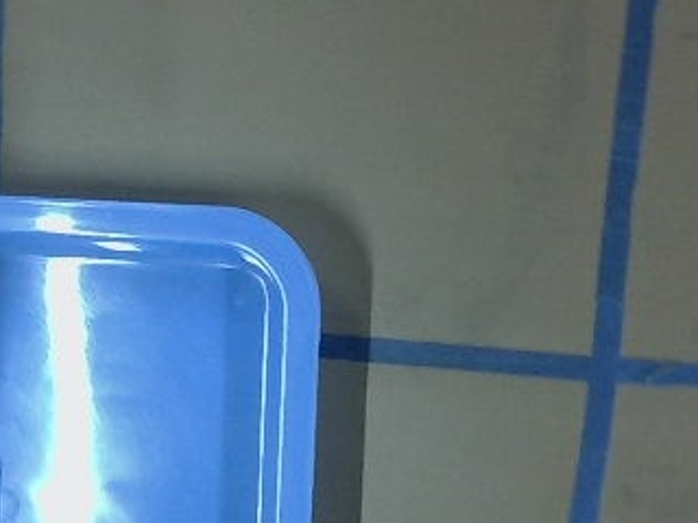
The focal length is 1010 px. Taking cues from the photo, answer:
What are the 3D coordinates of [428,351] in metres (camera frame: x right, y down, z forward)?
(0.030, 0.034, 0.387)

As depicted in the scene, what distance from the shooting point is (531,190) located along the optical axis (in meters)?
0.376

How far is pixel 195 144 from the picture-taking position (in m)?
0.391

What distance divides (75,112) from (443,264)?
15.5 cm

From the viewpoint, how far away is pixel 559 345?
0.380 metres

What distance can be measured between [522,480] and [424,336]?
6.6 centimetres

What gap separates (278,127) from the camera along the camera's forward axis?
38.6cm

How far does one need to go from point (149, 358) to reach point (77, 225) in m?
0.066

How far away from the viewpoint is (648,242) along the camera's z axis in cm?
37.2

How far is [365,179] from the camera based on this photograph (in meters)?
0.384

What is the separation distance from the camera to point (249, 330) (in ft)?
1.293

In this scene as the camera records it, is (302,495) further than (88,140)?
No

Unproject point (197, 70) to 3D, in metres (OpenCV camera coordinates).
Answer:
(-0.058, -0.072, 0.388)

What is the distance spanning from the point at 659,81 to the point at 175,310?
0.197 meters

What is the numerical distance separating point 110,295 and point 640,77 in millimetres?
214

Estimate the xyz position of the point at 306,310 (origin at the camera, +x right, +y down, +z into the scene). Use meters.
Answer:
(-0.015, 0.017, 0.358)

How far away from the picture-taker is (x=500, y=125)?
37.5 centimetres

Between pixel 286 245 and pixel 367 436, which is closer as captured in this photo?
pixel 286 245

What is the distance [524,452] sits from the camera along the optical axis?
38.6cm

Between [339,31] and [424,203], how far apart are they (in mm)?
70
